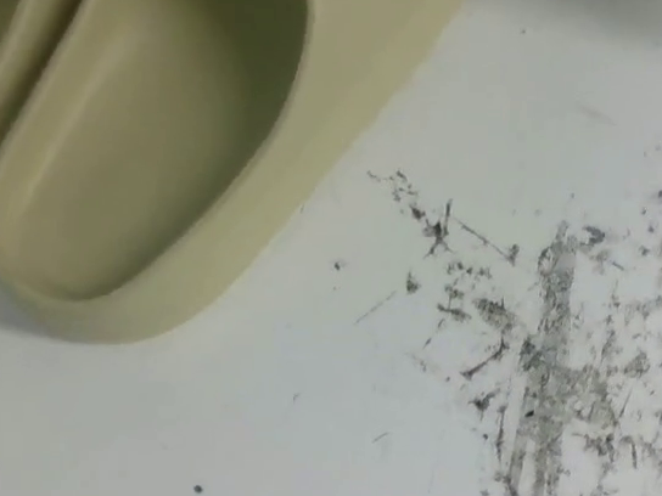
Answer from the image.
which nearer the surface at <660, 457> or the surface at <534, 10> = the surface at <660, 457>
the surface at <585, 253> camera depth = 15.4 inches
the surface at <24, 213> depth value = 15.4 inches
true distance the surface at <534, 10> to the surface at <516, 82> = 1.3 inches
